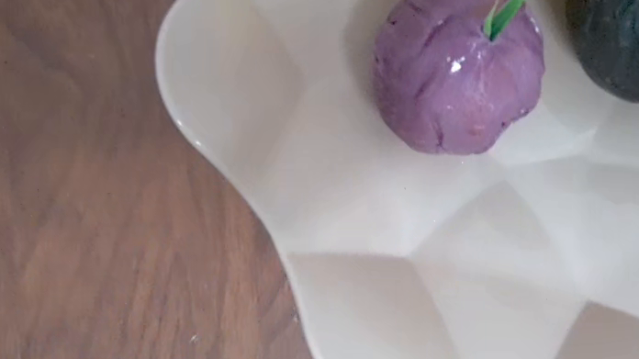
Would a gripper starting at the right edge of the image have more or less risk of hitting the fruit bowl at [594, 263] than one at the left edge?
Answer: more
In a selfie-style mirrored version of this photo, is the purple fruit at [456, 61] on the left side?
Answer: yes
